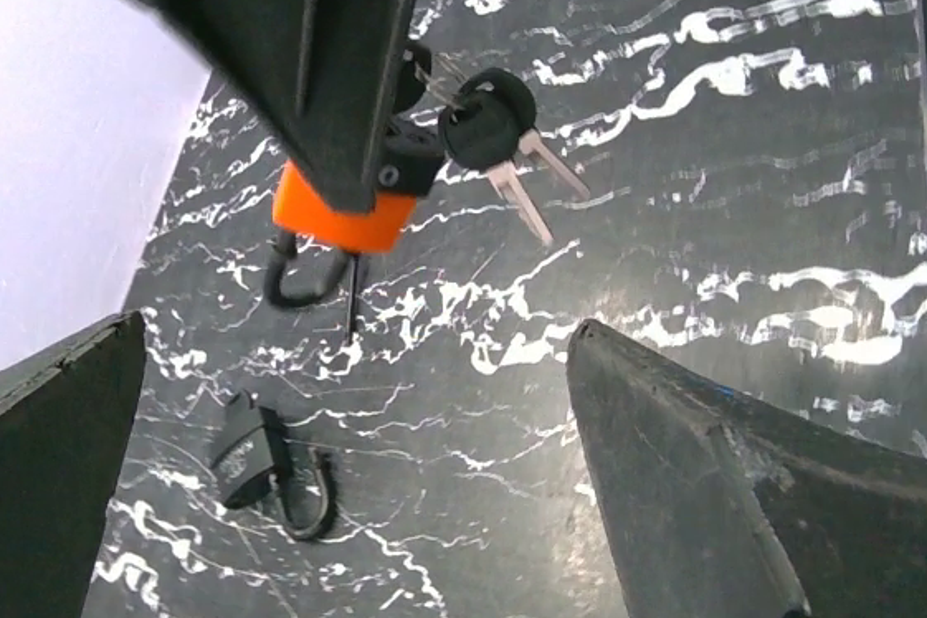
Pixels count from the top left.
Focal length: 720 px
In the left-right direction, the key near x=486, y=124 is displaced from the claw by 3.8 centimeters to the right.
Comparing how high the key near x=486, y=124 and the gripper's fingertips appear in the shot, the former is higher.
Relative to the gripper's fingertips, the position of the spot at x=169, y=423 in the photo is lower.
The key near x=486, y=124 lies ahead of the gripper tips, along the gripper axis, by 7.9 centimeters.
